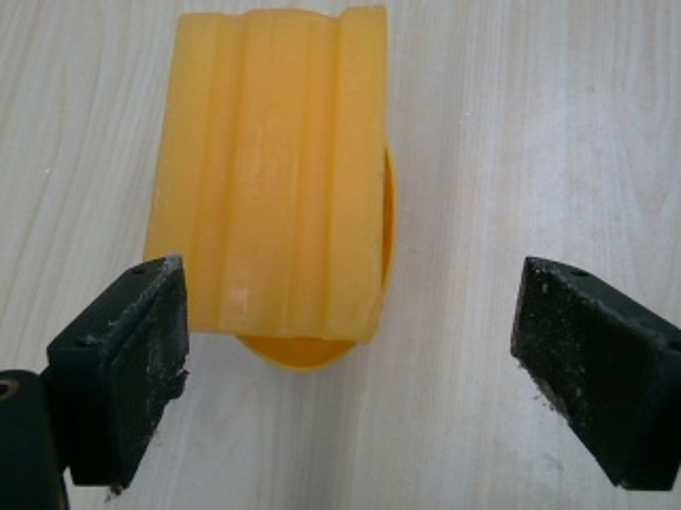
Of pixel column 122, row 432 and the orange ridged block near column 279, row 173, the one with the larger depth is the orange ridged block near column 279, row 173.
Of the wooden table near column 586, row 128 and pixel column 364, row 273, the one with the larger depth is the wooden table near column 586, row 128.
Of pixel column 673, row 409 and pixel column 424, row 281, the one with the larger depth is pixel column 424, row 281.
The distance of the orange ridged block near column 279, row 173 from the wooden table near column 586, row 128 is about 6.5 in.
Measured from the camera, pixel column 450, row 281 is 8.4 in away.
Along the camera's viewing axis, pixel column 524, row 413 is 7.9 in out.
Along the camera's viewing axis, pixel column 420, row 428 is 7.9 in out.
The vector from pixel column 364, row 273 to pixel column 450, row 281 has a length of 3.7 in.
